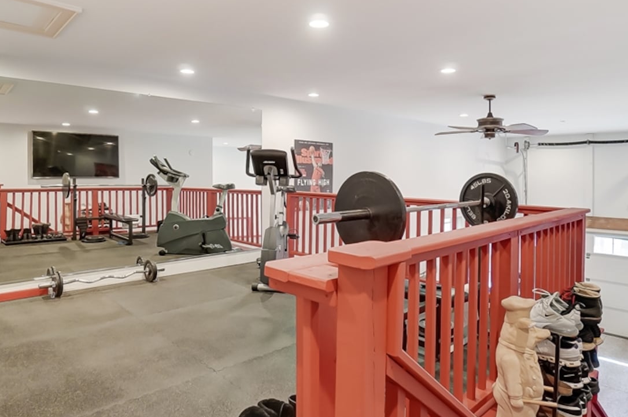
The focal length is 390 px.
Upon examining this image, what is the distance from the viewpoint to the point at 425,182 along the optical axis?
8.36 m

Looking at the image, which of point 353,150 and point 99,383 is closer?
point 99,383

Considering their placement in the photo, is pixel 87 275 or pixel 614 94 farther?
pixel 614 94

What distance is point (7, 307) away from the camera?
3.66 meters

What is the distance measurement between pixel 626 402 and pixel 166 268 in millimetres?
7870

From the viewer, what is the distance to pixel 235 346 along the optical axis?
2.96 meters

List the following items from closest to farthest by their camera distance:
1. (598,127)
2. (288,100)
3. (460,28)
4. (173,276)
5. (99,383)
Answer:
(99,383)
(460,28)
(173,276)
(288,100)
(598,127)

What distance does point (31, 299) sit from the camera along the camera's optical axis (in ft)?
12.9

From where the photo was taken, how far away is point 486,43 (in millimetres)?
3434

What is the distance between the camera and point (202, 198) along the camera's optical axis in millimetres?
6131

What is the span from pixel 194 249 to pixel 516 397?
471 centimetres

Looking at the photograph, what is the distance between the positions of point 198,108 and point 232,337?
3239 mm

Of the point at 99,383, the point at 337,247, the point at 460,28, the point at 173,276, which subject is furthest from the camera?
the point at 173,276

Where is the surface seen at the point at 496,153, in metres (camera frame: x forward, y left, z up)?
(10.73, -4.97, 1.50)

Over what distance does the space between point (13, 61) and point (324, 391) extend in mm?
4377

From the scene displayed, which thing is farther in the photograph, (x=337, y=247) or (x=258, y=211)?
(x=258, y=211)

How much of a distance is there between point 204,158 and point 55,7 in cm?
340

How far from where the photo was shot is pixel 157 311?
3666 mm

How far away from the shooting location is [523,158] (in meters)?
10.9

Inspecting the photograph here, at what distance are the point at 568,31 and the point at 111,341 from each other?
14.2ft

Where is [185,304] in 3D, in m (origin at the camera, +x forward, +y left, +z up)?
(3.87, 1.26, -0.94)

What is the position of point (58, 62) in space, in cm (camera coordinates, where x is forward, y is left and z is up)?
(396, 262, 150)

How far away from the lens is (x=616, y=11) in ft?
8.98
